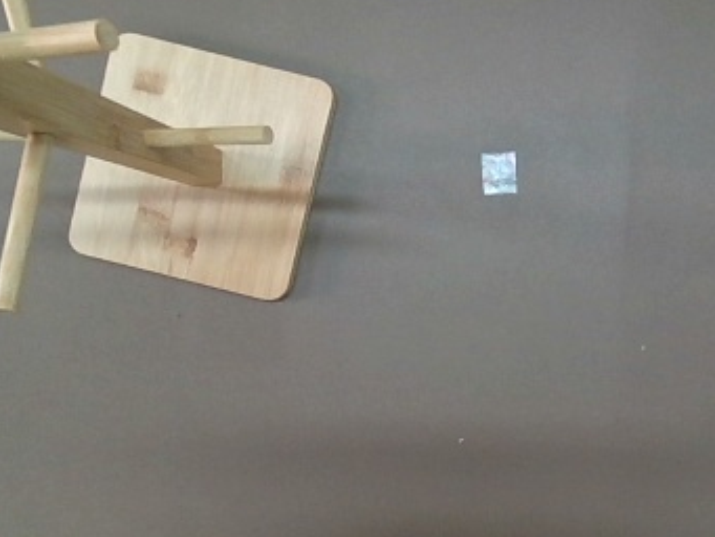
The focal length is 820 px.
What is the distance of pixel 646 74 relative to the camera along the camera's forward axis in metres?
0.556

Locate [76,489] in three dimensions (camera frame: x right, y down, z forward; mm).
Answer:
(-202, 162, 620)

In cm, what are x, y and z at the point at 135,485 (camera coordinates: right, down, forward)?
(-15.9, 15.8, 61.3)

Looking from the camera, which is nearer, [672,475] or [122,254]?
[672,475]

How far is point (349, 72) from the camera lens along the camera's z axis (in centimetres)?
59.1

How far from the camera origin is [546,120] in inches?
22.35

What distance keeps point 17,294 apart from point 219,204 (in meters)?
0.242

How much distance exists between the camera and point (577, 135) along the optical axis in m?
0.564

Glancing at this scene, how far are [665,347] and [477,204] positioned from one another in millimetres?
169

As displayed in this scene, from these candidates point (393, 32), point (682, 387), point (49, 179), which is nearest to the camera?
point (682, 387)

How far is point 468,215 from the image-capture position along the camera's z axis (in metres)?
0.576

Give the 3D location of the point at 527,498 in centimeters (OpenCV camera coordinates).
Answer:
(12.2, 16.5, 56.6)

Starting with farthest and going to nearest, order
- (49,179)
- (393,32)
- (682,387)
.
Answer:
(49,179) → (393,32) → (682,387)

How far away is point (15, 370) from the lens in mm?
629

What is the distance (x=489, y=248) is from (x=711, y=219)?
16.0 cm

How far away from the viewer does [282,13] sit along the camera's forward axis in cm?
59.9

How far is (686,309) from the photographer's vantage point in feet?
1.803

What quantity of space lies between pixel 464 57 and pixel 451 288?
16.3cm

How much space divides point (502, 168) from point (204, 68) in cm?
22.0

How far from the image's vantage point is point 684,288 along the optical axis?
0.550 m

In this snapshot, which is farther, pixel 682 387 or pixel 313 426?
pixel 313 426

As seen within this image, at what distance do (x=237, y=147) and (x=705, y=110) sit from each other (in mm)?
331
